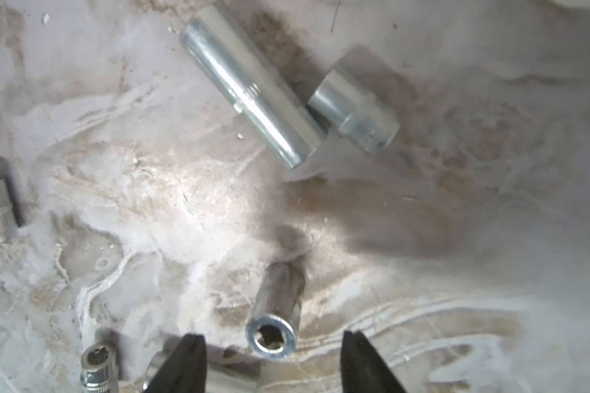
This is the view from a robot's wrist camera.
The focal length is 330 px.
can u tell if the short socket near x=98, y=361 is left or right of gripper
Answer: left
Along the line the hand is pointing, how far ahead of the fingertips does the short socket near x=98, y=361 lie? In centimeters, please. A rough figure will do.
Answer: 3cm
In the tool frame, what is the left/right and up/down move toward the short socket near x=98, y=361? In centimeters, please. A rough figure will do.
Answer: left: 8cm, down: 6cm
